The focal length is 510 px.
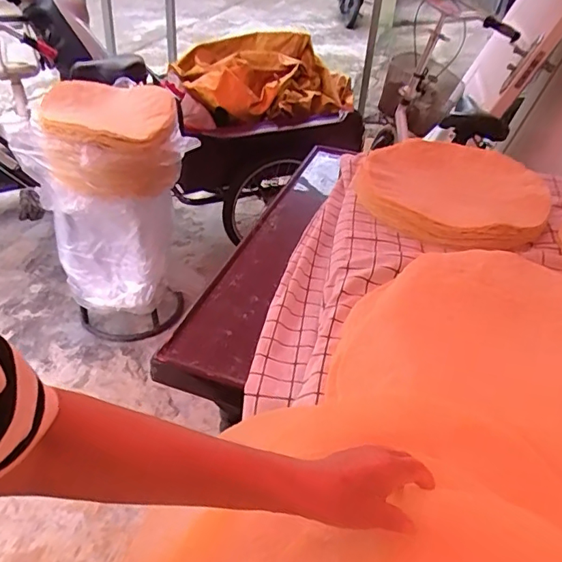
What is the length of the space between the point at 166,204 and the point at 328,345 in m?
1.224

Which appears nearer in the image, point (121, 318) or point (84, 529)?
point (84, 529)

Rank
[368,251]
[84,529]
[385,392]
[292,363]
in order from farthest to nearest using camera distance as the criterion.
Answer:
[84,529]
[368,251]
[292,363]
[385,392]

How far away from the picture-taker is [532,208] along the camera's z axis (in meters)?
0.962

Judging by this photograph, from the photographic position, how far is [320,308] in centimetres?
78.5

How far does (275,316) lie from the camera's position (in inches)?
30.18

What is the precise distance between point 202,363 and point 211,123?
1.355 metres

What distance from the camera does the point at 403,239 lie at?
897 millimetres

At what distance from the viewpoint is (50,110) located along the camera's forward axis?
4.359ft

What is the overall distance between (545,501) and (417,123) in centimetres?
190.0

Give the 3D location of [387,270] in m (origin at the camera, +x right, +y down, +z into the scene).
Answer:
(0.167, -0.017, 0.802)

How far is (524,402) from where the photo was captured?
0.546 metres

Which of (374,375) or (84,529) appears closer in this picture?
(374,375)

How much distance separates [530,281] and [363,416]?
1.179ft

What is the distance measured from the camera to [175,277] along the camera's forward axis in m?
1.799

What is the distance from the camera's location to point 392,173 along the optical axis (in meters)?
1.047

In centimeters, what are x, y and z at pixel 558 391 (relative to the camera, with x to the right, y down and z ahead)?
(30.7, 12.3, 56.2)

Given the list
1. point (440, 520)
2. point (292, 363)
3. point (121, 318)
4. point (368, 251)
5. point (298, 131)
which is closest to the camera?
point (440, 520)

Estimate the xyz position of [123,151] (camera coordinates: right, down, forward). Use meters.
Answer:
(-0.414, -0.342, 1.338)

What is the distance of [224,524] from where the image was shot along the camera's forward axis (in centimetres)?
47.6

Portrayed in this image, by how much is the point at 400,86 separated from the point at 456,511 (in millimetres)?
1805

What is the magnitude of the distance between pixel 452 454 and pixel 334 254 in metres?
0.442

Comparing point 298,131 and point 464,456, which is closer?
point 464,456
